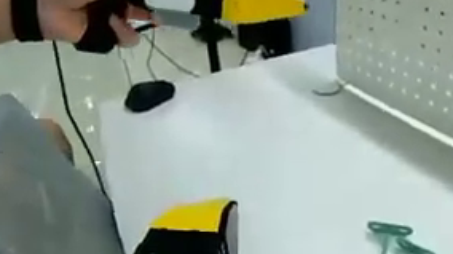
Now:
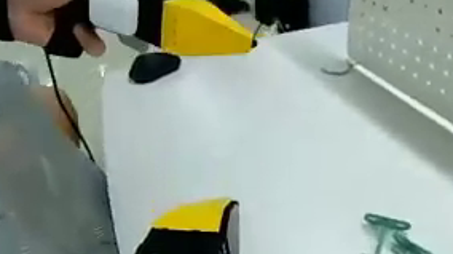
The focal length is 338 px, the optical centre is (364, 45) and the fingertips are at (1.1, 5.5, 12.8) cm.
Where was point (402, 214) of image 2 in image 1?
[403, 220]
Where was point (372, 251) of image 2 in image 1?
out of view
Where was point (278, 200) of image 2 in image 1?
[277, 211]
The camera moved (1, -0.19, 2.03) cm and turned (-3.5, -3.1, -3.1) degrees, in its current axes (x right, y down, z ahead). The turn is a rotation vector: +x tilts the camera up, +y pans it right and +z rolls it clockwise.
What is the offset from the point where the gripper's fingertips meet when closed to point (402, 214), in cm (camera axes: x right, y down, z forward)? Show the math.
Match in image 1: (403, 220)
Lens distortion: too large to triangulate
Depth by eye ≈ 30.3 cm
Right of the camera ≈ 3.7 cm
Down from the camera ≈ 16.8 cm
From the fingertips = (right, down, depth) - fingertips = (3.7, 16.8, 30.3) - (1.1, 5.5, 12.8) = (2.6, 11.3, 17.5) cm
If I closed now, would that point be between the fingertips? no
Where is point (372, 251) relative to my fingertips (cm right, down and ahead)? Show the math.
Match in image 1: out of view, so can't triangulate
Depth by eye ≈ 26.0 cm
Right of the camera ≈ 0.7 cm
Down from the camera ≈ 18.4 cm
From the fingertips = (right, down, depth) - fingertips = (0.7, 18.4, 26.0) - (1.1, 5.5, 12.8) = (-0.4, 12.9, 13.2) cm
If I closed now, would that point be between the fingertips? no
